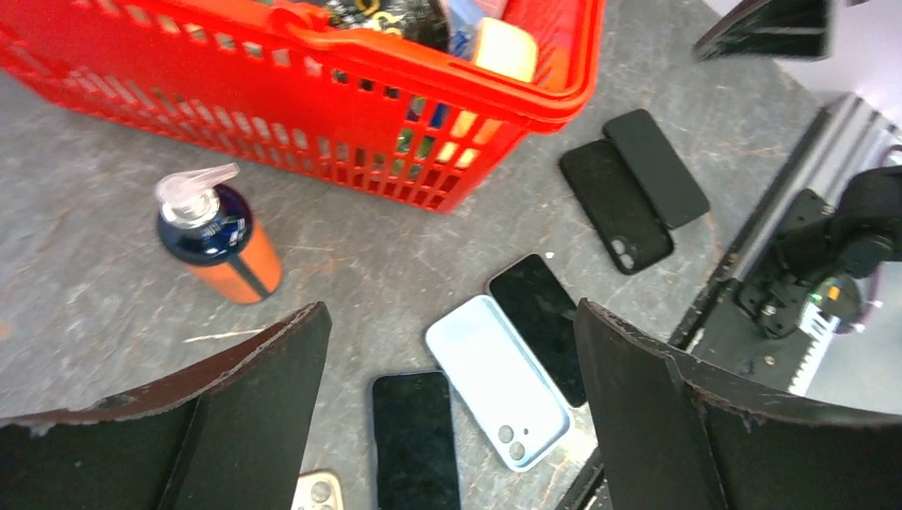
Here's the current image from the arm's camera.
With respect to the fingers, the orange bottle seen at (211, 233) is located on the left.
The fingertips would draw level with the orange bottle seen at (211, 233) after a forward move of 10 centimeters.
